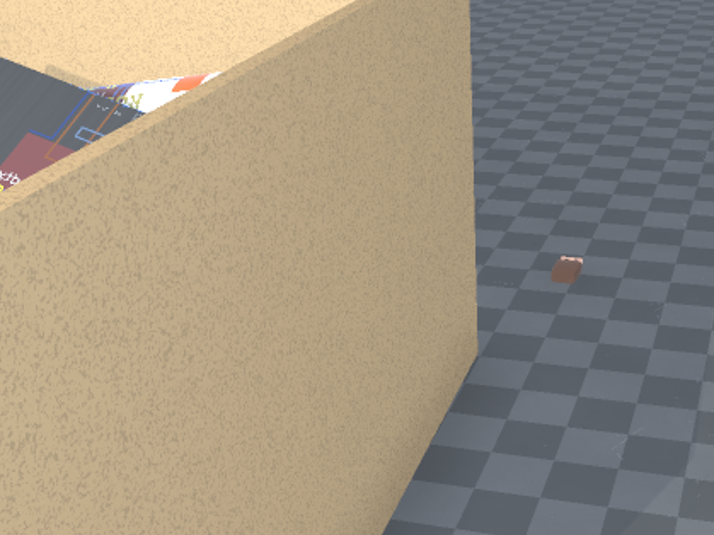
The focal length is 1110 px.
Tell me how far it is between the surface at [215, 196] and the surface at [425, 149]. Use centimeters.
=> 19.8
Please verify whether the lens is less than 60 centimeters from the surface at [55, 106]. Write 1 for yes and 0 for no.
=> 1
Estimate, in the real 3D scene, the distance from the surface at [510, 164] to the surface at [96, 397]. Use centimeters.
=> 69.1
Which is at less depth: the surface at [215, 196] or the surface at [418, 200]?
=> surface at [215, 196]
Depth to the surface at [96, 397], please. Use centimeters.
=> 26.3
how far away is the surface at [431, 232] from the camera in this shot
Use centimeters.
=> 51.4
